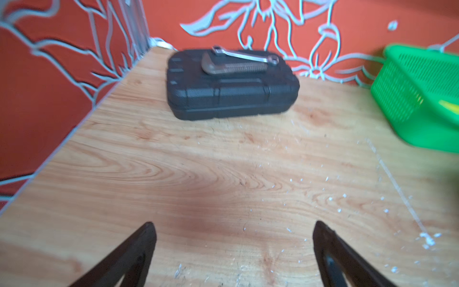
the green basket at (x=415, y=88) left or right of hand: right
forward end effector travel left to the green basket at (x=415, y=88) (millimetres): 244
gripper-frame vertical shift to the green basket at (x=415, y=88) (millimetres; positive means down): -30
